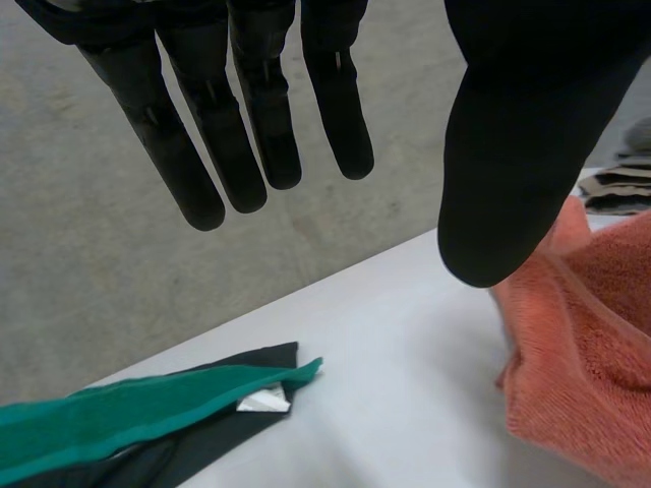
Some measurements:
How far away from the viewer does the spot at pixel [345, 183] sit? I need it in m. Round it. That's 0.74 meters.
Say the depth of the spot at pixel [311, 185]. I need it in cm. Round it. Looks like 72 centimeters.
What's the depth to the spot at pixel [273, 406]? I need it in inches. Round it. The camera is 14 inches from the spot at pixel [273, 406].
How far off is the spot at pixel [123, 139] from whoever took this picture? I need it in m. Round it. 0.61 meters or so.
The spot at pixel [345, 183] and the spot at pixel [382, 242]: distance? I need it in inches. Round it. That's roughly 5 inches.
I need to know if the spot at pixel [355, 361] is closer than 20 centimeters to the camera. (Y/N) N.
